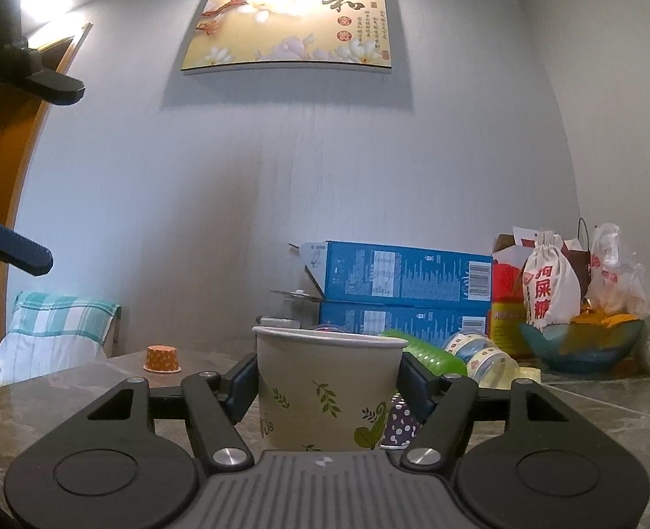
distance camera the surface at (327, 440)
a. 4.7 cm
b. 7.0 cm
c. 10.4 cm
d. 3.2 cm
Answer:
c. 10.4 cm
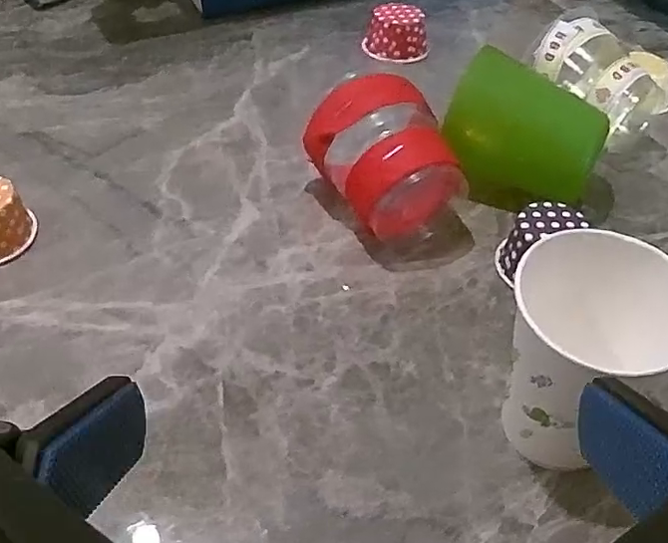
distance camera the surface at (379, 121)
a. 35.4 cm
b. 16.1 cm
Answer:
a. 35.4 cm
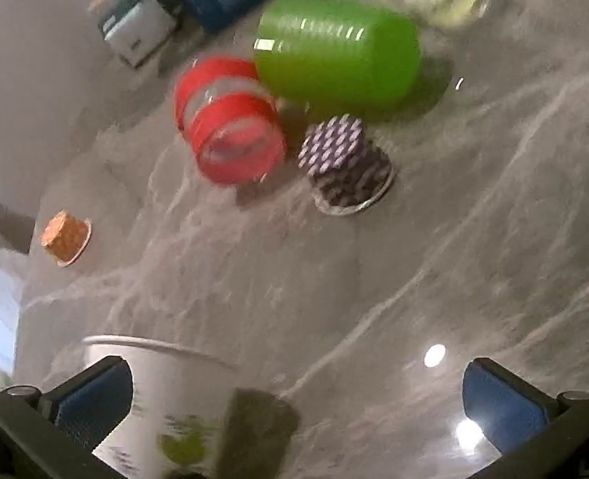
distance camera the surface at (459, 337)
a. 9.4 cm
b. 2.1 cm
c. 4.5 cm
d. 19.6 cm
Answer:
d. 19.6 cm
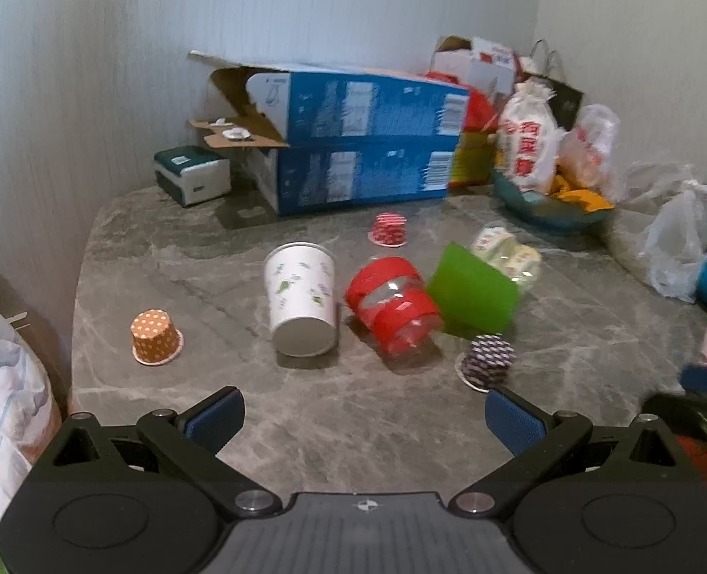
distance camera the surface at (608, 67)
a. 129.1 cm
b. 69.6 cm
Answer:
b. 69.6 cm
